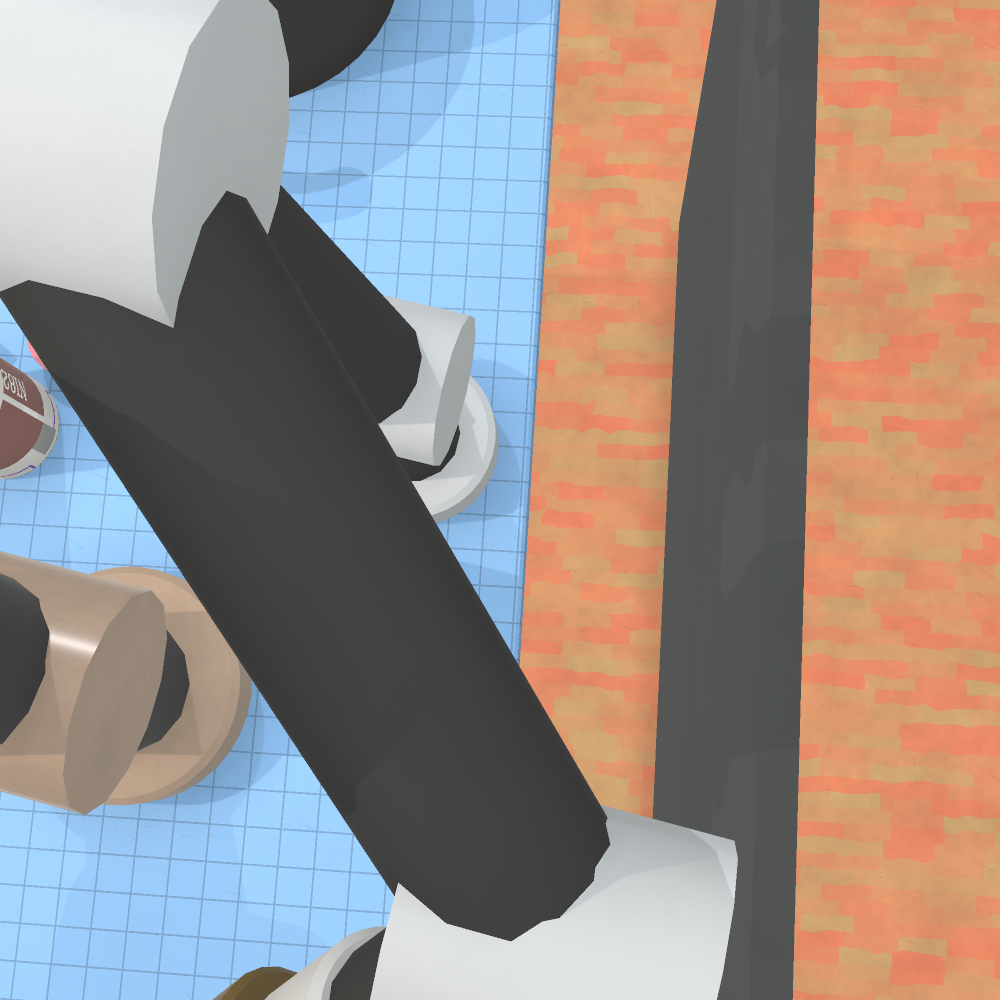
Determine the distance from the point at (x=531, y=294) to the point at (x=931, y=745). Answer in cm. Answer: 107.2 centimeters
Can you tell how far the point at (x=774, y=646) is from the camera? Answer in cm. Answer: 66.1 centimeters
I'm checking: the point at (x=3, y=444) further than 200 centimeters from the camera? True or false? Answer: false
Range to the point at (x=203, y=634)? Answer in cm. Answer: 76.7 centimeters
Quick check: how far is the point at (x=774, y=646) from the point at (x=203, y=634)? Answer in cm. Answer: 31.9 centimeters
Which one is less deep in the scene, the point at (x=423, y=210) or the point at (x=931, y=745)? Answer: the point at (x=423, y=210)
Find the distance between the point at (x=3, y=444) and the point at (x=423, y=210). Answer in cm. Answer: 28.5 centimeters
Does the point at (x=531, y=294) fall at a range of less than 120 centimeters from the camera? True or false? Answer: true
